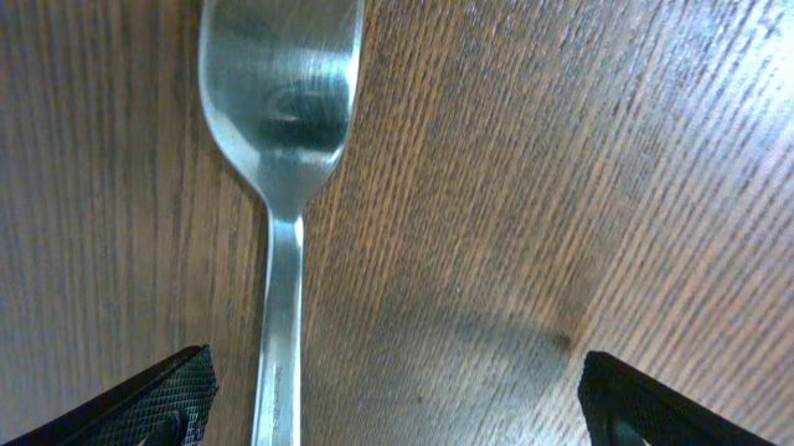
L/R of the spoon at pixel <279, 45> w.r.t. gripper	left
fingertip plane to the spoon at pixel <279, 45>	1.2 cm
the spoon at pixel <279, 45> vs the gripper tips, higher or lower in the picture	higher
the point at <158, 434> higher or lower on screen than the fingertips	lower
